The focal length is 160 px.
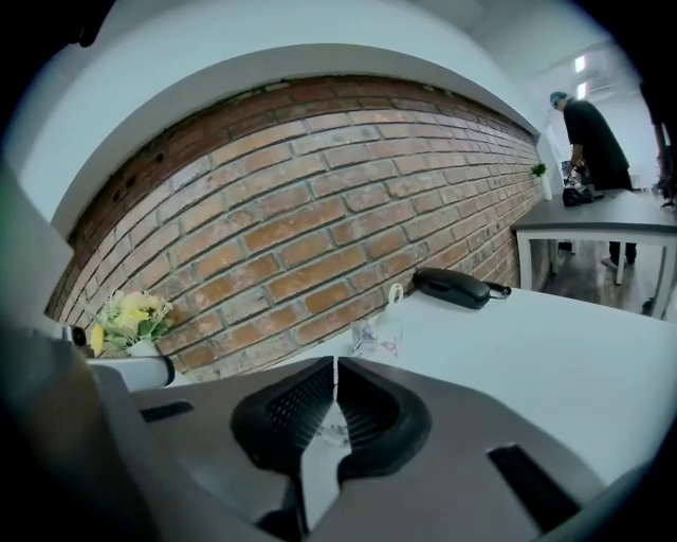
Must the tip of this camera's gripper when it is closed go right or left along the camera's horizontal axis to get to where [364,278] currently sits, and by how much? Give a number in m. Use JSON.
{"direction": "right", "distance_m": 0.066}

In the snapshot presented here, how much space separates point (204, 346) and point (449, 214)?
762 millimetres

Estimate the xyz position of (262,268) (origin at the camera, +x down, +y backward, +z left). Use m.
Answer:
(-0.012, -0.318, 0.161)

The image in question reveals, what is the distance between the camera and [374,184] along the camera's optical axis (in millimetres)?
360

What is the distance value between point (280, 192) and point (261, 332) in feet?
1.03

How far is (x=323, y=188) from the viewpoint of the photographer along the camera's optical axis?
33.3 centimetres

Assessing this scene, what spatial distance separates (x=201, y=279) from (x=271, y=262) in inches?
6.54

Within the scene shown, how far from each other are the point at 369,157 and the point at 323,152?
0.12 metres

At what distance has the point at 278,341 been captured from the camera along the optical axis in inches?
13.31

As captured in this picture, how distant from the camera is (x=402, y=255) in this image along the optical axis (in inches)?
15.42

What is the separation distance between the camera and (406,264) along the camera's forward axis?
0.40 metres

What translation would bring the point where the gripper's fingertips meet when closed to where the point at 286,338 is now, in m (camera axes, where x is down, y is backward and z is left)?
(0.093, -0.235, 0.114)

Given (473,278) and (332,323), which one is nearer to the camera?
(473,278)

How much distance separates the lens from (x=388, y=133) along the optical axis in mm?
357

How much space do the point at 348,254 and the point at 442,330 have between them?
0.24 metres

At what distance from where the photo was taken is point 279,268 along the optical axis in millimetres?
327

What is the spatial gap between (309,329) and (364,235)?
0.825 ft

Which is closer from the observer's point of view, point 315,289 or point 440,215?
point 315,289

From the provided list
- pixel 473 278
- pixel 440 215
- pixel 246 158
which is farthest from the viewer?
pixel 440 215

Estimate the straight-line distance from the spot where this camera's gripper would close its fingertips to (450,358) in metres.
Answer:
0.19

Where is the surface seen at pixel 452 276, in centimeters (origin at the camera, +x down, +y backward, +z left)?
(0.6, -28.7, -22.9)

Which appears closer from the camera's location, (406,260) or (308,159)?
(308,159)

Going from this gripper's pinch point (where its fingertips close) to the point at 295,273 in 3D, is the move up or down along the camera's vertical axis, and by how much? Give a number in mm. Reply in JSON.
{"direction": "up", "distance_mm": 54}

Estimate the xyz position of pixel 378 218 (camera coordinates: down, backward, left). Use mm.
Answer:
(-133, -368, -93)

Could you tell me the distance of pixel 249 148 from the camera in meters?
0.28

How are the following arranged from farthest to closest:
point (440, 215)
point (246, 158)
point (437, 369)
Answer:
point (440, 215) → point (246, 158) → point (437, 369)

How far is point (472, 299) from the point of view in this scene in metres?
0.23
